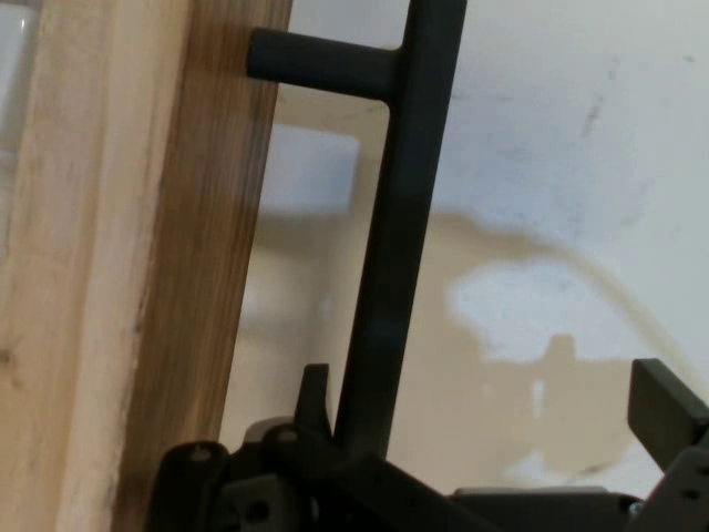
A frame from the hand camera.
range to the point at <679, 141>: 24.7 cm
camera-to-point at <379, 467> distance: 10.9 cm
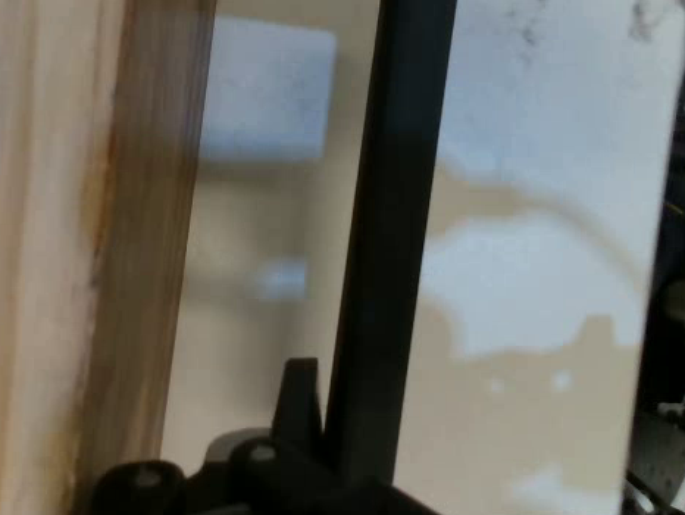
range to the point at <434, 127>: 16.2 cm
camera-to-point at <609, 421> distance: 26.5 cm
